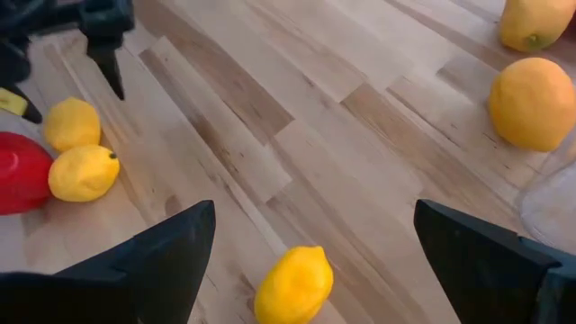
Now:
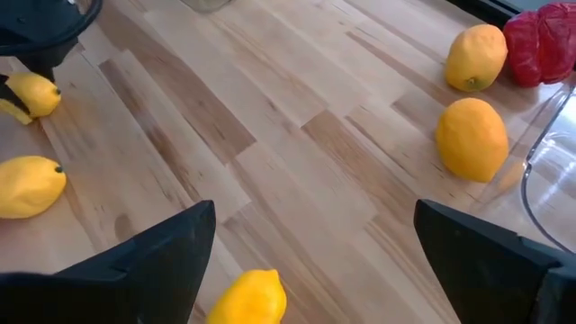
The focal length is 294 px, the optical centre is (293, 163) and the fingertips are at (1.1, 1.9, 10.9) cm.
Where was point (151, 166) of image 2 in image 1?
[194, 150]
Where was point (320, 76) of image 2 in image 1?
[358, 47]
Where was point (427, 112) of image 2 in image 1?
[477, 77]
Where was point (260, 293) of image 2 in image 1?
[306, 269]
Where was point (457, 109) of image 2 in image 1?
[514, 71]
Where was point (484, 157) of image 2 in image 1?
[548, 123]
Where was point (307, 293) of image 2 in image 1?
[353, 269]
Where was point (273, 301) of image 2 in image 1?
[319, 278]
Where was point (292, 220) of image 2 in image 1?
[334, 197]
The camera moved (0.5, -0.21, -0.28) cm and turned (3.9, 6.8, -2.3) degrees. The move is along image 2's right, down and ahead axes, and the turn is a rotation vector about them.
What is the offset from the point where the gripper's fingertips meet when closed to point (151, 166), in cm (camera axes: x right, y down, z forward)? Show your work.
In image 1: (194, 150)
Lens distortion: small
Corrected for the turn = (194, 150) rotated by (-3.9, -6.8, 2.3) degrees = (154, 165)
Shift in x = 154 - 151 = 3 px, too small to triangulate
Depth: about 30.6 cm
Right of the camera = (x - centre x) * depth / focal length = (151 - 293) * 30.6 / 294 = -14.8 cm
Down from the camera = (y - centre y) * depth / focal length = (166 - 163) * 30.6 / 294 = 0.3 cm
Offset = (right, down, depth) - fingertips = (-14.8, 0.3, 30.6) - (1.1, 1.9, 10.9) = (-15.9, -1.6, 19.7) cm
Between the fingers? no
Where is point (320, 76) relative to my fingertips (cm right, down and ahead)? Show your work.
In image 1: (358, 47)
Lens distortion: small
Corrected for the turn = (358, 47) rotated by (-3.9, -6.8, 2.3) degrees = (325, 73)
Shift in x = 325 - 320 = 5 px, too small to triangulate
Depth: about 34.5 cm
Right of the camera: about 3.3 cm
Down from the camera: about -10.3 cm
Offset = (right, down, depth) - fingertips = (3.3, -10.3, 34.5) - (1.1, 1.9, 10.9) = (2.2, -12.2, 23.6) cm
Between the fingers? no
